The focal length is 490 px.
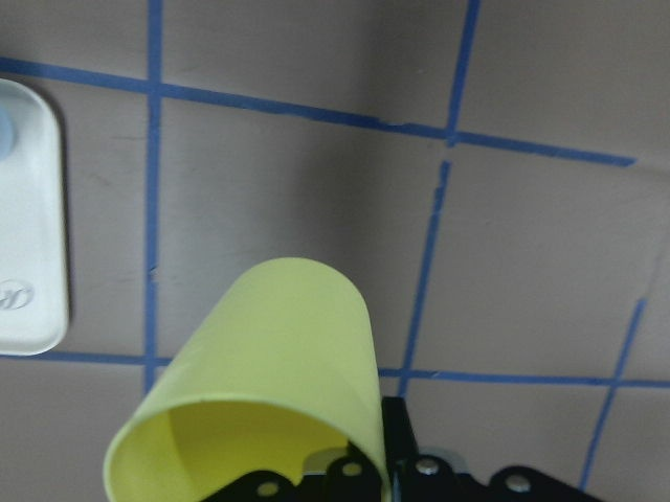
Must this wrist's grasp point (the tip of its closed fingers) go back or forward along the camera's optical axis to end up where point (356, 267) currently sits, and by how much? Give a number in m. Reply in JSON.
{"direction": "forward", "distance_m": 0.281}

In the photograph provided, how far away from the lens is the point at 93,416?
447mm

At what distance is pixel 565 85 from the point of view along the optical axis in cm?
41.8

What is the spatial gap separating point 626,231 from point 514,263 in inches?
4.65

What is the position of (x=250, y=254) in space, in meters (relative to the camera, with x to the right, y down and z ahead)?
(-0.076, 0.001, 0.422)

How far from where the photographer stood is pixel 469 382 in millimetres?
503

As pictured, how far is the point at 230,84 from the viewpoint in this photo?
376mm

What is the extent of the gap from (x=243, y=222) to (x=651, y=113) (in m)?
0.380

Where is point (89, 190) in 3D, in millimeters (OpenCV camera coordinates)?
(-196, -49, 384)

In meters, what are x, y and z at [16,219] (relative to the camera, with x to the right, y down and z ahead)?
(-0.251, -0.027, 0.378)

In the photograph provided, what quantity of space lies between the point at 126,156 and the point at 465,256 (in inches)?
12.03

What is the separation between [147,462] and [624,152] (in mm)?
471

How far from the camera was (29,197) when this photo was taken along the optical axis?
37.4 cm

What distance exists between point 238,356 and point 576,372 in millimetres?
503

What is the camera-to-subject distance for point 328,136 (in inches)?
15.74

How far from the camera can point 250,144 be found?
0.392 metres

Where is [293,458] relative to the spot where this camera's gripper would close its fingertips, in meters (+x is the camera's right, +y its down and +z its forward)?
(-0.028, 0.014, 0.008)

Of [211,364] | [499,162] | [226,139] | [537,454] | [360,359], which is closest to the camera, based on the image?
[211,364]

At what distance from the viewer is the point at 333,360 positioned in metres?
0.126

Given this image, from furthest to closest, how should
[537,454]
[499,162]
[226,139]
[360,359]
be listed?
[537,454]
[499,162]
[226,139]
[360,359]

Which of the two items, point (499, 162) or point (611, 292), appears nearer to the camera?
point (499, 162)

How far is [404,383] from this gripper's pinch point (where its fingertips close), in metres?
0.343

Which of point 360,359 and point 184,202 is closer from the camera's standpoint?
point 360,359

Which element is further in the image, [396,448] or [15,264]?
[15,264]

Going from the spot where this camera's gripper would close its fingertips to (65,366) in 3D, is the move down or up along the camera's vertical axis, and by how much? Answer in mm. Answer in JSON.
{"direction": "down", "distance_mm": 43}

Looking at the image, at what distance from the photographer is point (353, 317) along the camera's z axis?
0.157 metres
